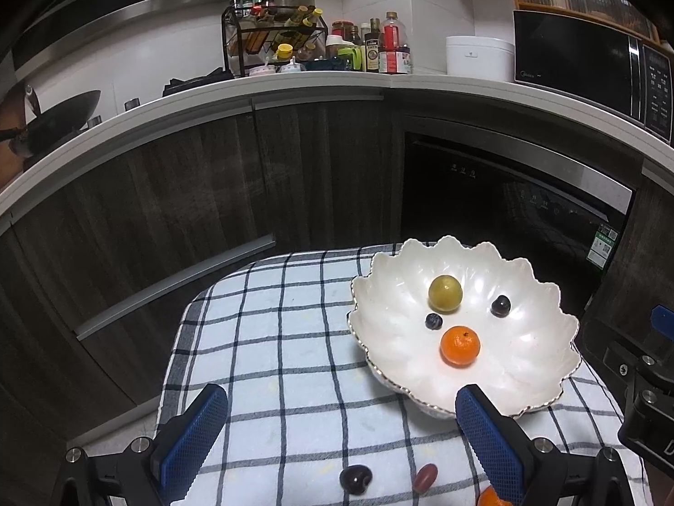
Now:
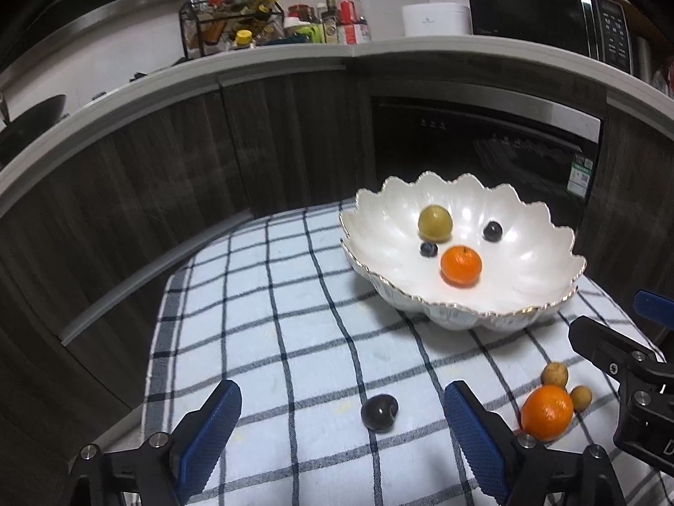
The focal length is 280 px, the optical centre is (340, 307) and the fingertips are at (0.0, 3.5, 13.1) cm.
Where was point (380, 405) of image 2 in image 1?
[356, 474]
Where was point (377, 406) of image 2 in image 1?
[353, 475]
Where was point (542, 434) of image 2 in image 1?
out of view
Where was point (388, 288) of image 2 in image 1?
[378, 372]
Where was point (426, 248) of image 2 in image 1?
[431, 321]
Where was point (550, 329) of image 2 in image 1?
[533, 417]
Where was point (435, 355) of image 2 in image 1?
[416, 432]
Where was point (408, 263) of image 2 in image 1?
[411, 334]
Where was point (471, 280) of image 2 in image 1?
[467, 362]
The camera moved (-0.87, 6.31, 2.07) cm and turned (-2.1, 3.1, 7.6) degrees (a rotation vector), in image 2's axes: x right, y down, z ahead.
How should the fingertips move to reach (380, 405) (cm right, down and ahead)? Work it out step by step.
In image 1: (356, 474)
Lens distortion: too large to triangulate
Depth by eye ≈ 19.5 cm
Right of the camera ≈ 3.0 cm
Down from the camera ≈ 7.2 cm
From the fingertips = (right, down, depth) - fingertips = (3.0, 7.2, 19.5) - (0.0, 3.5, 13.1) = (3.0, 3.7, 6.4) cm
Between the fingers? no
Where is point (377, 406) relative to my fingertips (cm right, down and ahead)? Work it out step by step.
In image 1: (353, 475)
Lens distortion: too large to triangulate
Depth by eye ≈ 19.4 cm
Right of the camera ≈ 2.7 cm
Down from the camera ≈ 7.3 cm
From the fingertips = (right, down, depth) - fingertips = (2.7, 7.3, 19.4) - (0.0, 3.5, 13.1) = (2.7, 3.8, 6.3) cm
Between the fingers? no
